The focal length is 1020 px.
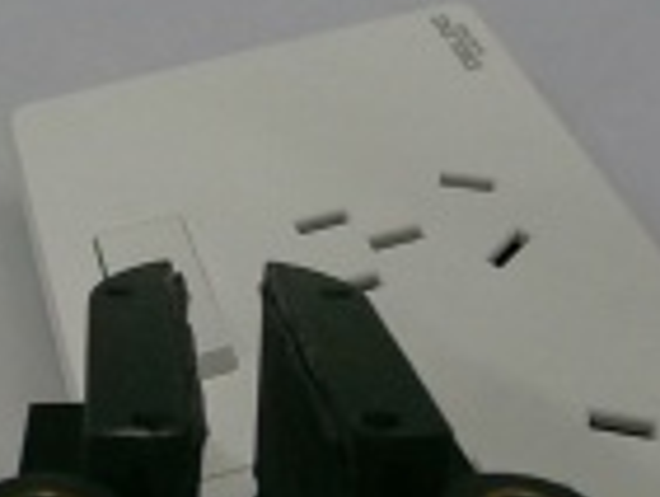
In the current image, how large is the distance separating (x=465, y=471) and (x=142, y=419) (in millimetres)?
24

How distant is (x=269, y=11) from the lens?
8.86 inches

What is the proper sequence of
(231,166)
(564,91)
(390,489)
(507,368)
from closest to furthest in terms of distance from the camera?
(390,489) → (507,368) → (231,166) → (564,91)

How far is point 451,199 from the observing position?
158 millimetres

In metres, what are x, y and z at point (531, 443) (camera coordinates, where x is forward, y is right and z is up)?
(0.132, 0.024, -0.024)

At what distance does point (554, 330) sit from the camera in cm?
14.3

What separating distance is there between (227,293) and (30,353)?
42 mm

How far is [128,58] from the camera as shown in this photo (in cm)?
21.4

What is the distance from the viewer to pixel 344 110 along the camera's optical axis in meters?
0.170

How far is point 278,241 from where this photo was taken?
0.151 metres

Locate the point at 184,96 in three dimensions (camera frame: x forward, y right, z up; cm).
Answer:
(17.2, -2.5, 2.6)

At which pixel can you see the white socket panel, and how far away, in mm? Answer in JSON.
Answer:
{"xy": [447, 353], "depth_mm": 140}

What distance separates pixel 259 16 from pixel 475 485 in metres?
0.166

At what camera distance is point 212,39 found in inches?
8.60

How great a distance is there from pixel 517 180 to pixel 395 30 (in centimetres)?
3.9

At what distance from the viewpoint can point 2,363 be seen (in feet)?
0.534

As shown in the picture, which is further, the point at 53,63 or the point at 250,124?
the point at 53,63

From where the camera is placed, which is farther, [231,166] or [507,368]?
[231,166]
